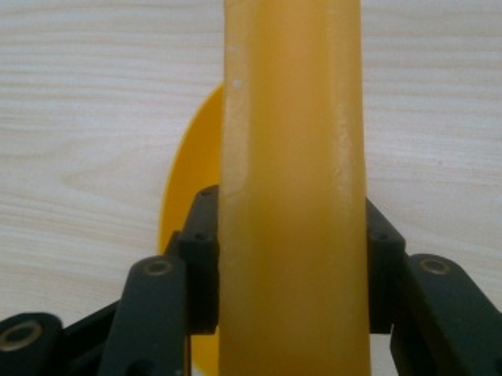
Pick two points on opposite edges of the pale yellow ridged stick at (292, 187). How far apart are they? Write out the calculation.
Real size: about 3.1 cm
Opposite edges: (221, 187), (364, 187)
Size in pixels = 364 - 221 = 143 px
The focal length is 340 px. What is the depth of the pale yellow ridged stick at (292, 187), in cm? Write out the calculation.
Distance = focal length * real size / size in pixels = 340 * 3.1 / 143 = 7.4 cm
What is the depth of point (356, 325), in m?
0.070
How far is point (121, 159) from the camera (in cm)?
20.1
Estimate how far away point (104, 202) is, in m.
0.198
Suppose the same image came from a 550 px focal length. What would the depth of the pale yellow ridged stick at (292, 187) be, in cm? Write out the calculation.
Distance = focal length * real size / size in pixels = 550 * 3.1 / 143 = 11.9 cm
